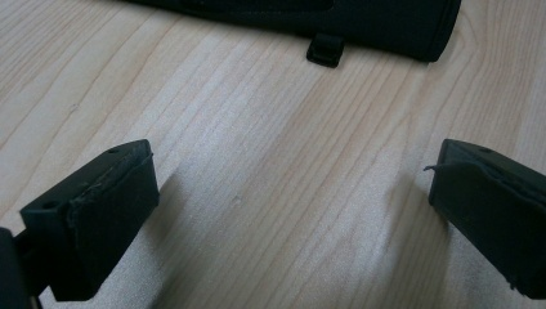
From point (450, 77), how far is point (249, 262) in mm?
109

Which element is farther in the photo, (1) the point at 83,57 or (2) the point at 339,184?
(1) the point at 83,57

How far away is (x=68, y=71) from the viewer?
11.7 centimetres

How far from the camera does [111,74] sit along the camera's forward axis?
116mm

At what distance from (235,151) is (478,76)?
0.349 ft

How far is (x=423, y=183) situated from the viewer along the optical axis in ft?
0.32

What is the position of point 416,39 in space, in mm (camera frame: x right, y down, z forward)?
(58, -47, 112)

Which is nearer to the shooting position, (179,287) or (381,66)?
(179,287)

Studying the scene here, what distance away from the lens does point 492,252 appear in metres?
0.07

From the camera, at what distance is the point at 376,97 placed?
11.2cm

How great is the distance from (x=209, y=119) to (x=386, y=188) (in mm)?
70

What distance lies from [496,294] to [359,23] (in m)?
0.10

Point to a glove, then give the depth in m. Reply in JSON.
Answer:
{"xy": [361, 26], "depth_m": 0.114}

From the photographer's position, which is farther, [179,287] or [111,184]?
[179,287]

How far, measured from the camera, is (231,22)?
0.417ft

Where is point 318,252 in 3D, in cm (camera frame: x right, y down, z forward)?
(1.4, 3.1, 8.9)

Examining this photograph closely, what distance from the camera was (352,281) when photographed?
8.6 cm

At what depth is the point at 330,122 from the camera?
0.11m
